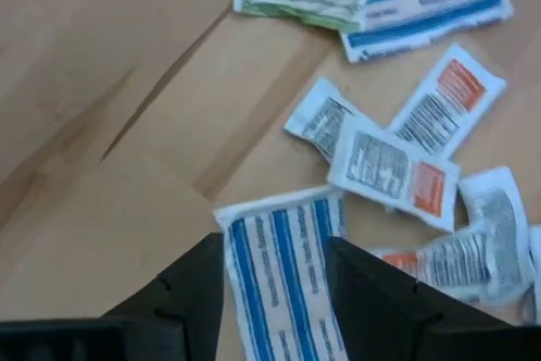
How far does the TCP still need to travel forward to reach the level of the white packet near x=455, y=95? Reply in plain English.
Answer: The approach depth from the fingertips to the white packet near x=455, y=95 is about 6.9 cm.
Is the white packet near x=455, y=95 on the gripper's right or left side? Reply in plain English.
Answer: To reach the white packet near x=455, y=95, the hand has to go right.
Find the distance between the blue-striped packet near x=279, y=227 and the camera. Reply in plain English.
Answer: The image puts the blue-striped packet near x=279, y=227 at a depth of 14.4 cm.
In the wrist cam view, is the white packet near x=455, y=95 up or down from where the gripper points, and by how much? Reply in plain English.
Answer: The gripper's vertical error to the white packet near x=455, y=95, expressed in its own frame, is 4.1 cm up.
